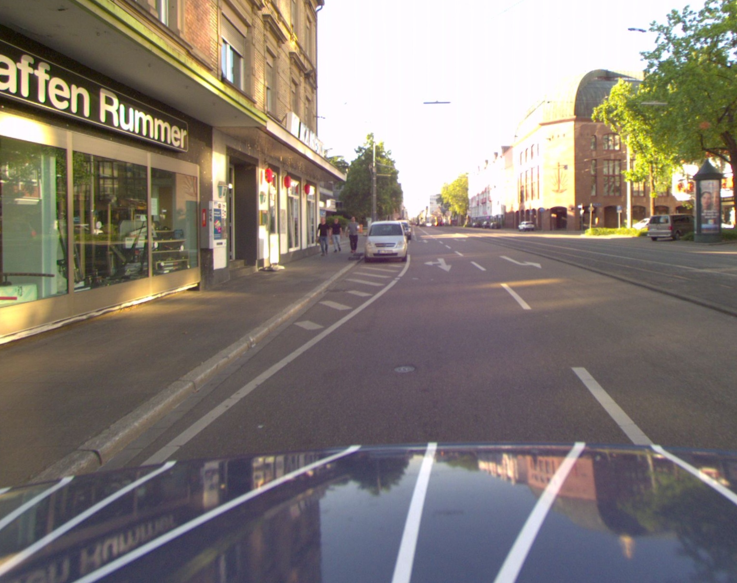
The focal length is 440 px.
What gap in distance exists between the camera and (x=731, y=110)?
26.1 m

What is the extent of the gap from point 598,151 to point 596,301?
59.5m

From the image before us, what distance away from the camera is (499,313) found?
7581 mm

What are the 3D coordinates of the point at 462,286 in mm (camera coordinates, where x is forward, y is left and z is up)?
(10774, -2418, 135)

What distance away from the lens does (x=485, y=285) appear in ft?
35.0

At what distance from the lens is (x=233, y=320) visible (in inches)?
312

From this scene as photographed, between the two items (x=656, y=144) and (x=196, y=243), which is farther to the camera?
(x=656, y=144)

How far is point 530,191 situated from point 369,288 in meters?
66.6

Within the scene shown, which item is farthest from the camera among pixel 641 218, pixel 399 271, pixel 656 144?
pixel 641 218

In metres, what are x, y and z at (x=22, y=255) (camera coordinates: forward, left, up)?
(6.24, 4.28, 0.52)

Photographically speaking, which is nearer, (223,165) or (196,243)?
(196,243)

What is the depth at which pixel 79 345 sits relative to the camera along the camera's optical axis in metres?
6.62

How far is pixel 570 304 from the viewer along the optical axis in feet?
26.1

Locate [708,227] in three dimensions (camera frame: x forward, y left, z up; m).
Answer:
(24.46, -21.58, 3.83)

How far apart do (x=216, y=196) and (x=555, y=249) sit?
1615 cm

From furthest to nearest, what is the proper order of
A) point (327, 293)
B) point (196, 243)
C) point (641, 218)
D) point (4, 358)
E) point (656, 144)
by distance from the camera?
point (641, 218), point (656, 144), point (327, 293), point (196, 243), point (4, 358)

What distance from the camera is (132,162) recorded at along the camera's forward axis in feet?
24.7

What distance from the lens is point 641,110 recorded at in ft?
108

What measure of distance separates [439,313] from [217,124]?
19.6ft

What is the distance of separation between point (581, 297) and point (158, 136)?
8493 millimetres

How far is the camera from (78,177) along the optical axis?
371 inches

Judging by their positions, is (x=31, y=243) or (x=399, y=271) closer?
(x=31, y=243)

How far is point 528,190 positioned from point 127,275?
7153 centimetres
